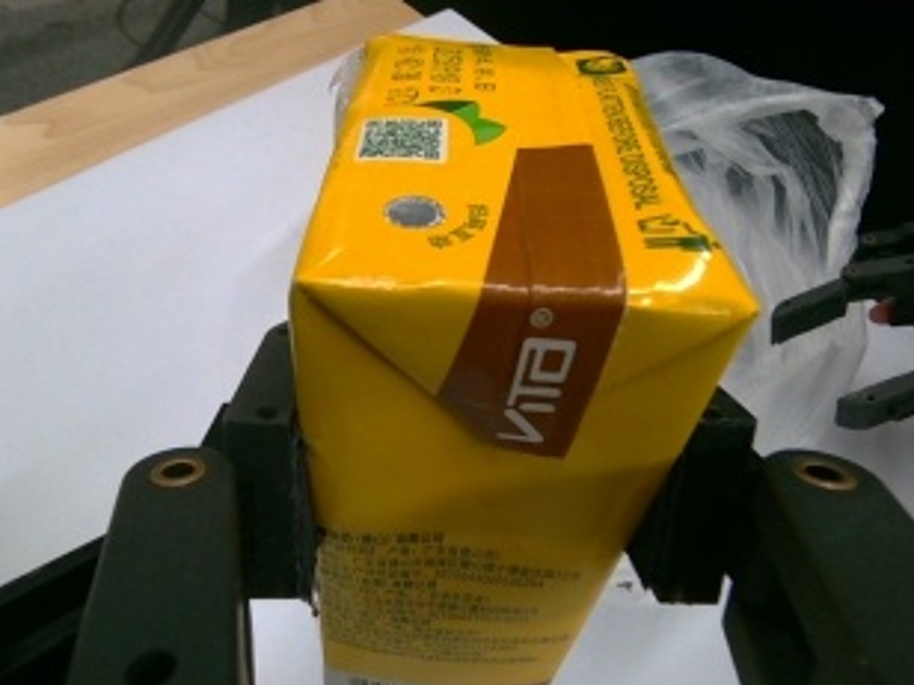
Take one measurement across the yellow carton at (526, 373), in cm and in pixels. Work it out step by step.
Real size ~ 4.3 cm
Opposite edges: (296, 370), (715, 377)
Size in pixels = sqrt((715 - 296)**2 + (377 - 370)**2) = 419 px
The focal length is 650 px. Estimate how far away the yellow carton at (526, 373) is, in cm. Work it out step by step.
Depth = focal length * real size / size in pixels = 650 * 4.3 / 419 = 6.7 cm
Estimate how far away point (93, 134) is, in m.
0.378
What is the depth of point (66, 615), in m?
0.070
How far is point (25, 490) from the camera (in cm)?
24.2
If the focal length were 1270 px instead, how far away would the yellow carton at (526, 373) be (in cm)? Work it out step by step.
Depth = focal length * real size / size in pixels = 1270 * 4.3 / 419 = 13.0 cm
